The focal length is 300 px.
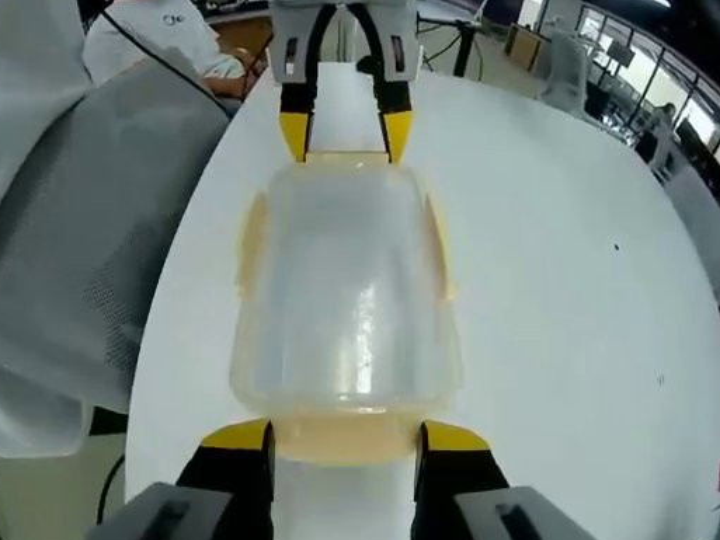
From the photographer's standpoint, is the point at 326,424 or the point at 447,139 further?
the point at 447,139

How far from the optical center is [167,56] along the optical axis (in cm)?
27.7

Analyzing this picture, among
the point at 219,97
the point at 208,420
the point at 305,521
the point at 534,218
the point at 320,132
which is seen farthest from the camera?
the point at 219,97

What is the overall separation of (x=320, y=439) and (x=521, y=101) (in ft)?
2.555

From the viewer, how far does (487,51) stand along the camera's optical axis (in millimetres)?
3330

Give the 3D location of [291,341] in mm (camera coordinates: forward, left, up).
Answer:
(177, 42, -45)

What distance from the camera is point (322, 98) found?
43.2 cm

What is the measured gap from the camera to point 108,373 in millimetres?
170

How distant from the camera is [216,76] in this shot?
669 mm

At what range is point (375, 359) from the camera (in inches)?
6.85

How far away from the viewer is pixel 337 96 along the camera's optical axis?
44.1 centimetres

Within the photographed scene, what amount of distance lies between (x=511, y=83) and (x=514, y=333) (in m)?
3.663

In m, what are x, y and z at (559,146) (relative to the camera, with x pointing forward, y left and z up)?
(0.455, -0.402, 0.246)

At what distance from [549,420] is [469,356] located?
10.3 cm

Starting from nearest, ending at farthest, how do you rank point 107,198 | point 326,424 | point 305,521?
1. point 326,424
2. point 305,521
3. point 107,198

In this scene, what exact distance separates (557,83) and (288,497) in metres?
1.884

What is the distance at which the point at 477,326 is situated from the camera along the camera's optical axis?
0.793 feet

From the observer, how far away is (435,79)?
0.538 metres

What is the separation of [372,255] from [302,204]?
0.071m

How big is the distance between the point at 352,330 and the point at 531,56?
520.6cm

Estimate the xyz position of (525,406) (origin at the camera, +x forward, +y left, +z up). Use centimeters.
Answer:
(20.5, -14.4, -11.5)

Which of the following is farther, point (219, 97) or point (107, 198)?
point (219, 97)

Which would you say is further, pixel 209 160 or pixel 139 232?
pixel 209 160
